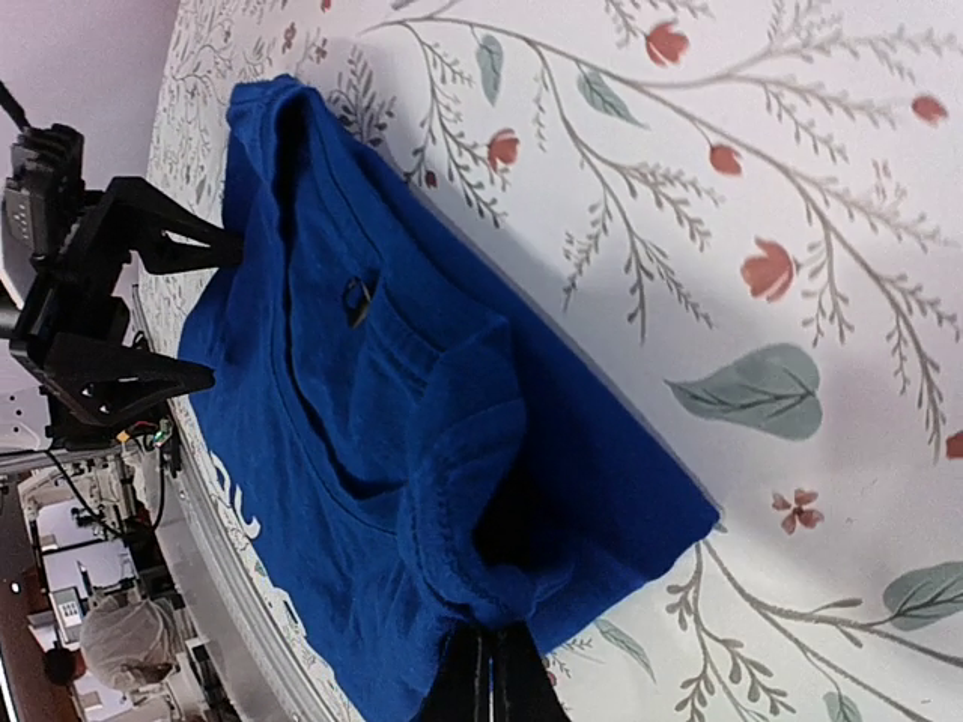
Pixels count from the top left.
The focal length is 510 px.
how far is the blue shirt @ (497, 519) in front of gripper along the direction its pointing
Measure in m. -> 0.034
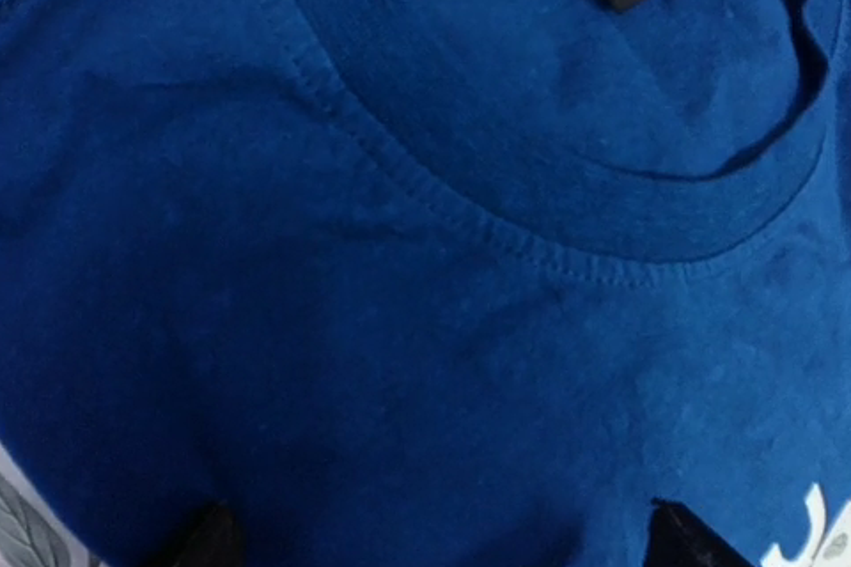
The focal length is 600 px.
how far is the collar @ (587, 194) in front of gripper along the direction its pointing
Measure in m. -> 0.049
